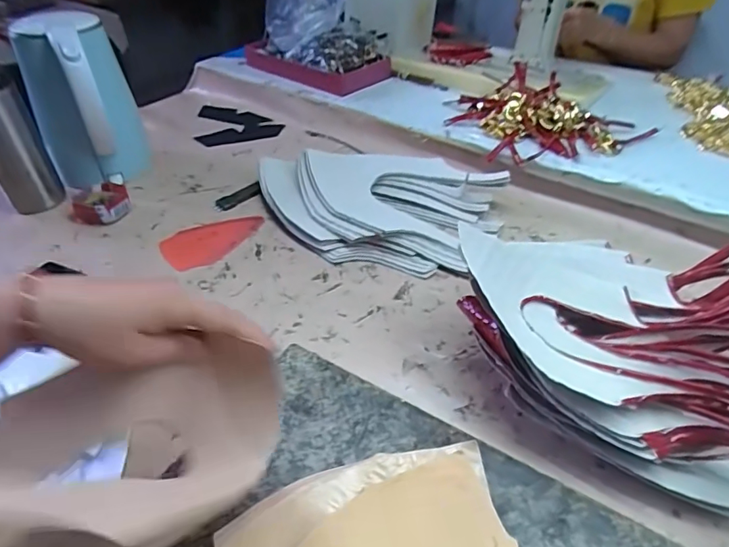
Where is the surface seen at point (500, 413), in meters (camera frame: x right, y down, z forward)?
(0.128, 0.131, 0.469)

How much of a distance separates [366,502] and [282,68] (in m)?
0.947

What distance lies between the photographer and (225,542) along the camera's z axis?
1.170ft

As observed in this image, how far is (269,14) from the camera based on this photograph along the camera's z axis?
105.5 centimetres

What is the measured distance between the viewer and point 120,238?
738 mm

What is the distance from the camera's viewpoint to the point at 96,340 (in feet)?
1.048

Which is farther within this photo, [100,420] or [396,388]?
[396,388]

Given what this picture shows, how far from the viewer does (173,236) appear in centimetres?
69.9

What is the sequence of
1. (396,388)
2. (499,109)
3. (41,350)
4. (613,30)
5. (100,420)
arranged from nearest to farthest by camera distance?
(41,350)
(100,420)
(396,388)
(499,109)
(613,30)

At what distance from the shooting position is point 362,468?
390mm

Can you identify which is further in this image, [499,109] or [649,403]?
[499,109]

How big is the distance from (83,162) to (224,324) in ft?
2.357

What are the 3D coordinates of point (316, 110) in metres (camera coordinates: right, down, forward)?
(-0.092, -0.310, 0.949)

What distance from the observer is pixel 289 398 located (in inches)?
18.13

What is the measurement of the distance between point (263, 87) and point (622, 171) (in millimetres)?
740

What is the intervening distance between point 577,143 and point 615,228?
5.90 inches

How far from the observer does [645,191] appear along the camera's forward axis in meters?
0.656

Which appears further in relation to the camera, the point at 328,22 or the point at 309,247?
the point at 328,22

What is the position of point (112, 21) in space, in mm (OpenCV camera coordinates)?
(-1222, -1223, 2418)

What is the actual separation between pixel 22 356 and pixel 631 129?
0.833 meters

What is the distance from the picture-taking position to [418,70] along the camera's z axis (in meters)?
0.962

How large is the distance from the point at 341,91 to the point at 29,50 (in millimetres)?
516

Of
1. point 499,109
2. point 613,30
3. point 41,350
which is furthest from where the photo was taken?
point 613,30
